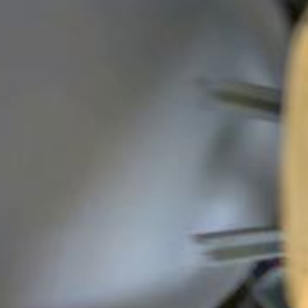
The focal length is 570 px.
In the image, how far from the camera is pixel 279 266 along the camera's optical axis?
26.4cm

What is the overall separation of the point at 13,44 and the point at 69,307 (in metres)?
0.094

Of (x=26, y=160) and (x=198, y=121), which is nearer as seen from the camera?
(x=26, y=160)

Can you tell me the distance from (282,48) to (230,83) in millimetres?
29

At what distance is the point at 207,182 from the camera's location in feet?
0.809

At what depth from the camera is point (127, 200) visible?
0.765 feet

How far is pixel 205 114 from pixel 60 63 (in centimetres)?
6.3

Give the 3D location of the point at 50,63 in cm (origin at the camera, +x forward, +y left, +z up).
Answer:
(22.4, 3.6, 3.2)

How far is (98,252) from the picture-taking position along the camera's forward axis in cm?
22.4

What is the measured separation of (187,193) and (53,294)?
0.067 metres

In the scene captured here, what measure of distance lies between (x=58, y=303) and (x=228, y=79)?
116mm

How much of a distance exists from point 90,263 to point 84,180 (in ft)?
0.102

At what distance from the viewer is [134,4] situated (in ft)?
0.781

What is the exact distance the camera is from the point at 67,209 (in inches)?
8.77

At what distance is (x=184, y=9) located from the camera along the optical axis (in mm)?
248

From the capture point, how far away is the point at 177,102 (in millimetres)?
247

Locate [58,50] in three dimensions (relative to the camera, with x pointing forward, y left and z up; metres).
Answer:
(0.226, 0.033, 0.038)

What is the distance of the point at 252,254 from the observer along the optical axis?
209mm

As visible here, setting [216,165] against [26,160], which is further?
[216,165]

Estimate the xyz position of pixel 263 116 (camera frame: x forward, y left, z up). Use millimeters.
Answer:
(253, -49, 17)
